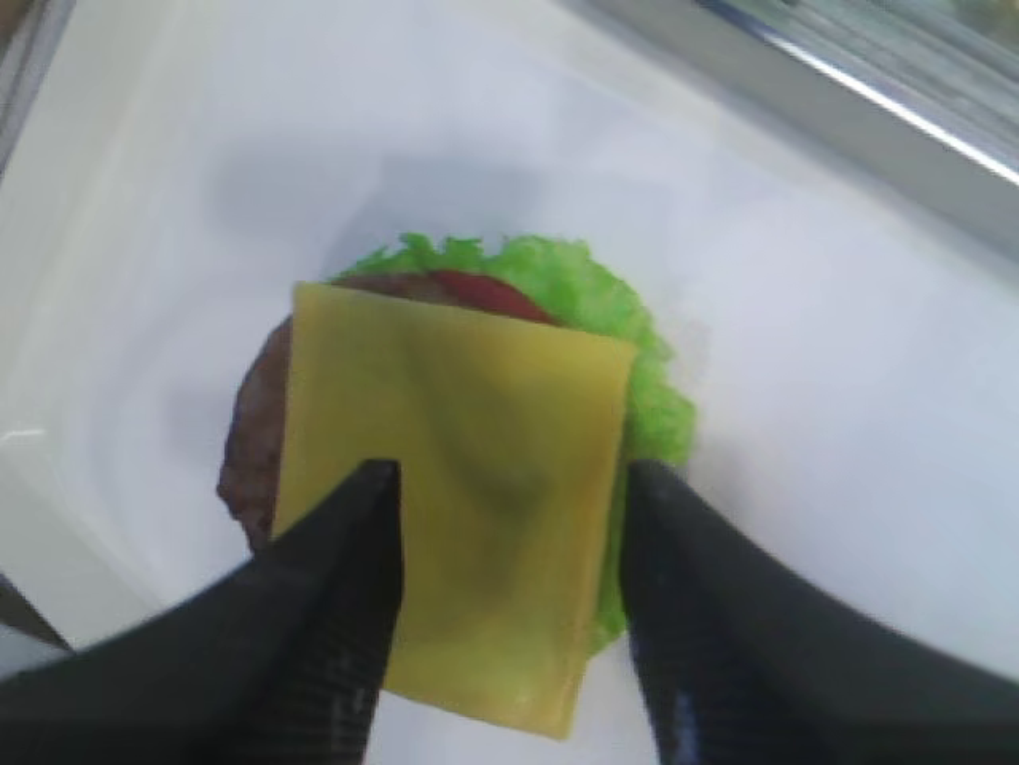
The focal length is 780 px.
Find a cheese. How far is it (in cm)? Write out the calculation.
Location: (497, 410)
Endpoints: (407, 696), (466, 310)
Size in pixels = sqrt((466 - 407)^2 + (696 - 310)^2) = 390 px
Real size ≈ 8.9 cm
Depth = focal length * real size / size in pixels = 780 * 8.9 / 390 = 17.8 cm
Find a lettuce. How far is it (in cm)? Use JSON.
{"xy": [553, 271], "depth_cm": 18.5}
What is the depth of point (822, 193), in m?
0.183
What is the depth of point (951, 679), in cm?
6.0
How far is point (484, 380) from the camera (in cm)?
16.8
